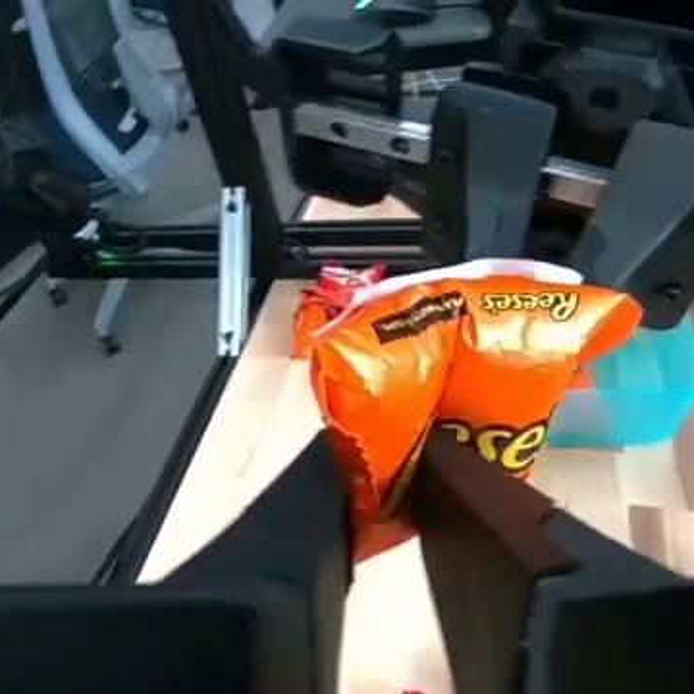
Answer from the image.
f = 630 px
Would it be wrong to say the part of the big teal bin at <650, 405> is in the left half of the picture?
Yes.
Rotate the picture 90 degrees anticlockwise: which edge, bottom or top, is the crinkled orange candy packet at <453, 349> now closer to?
Top.
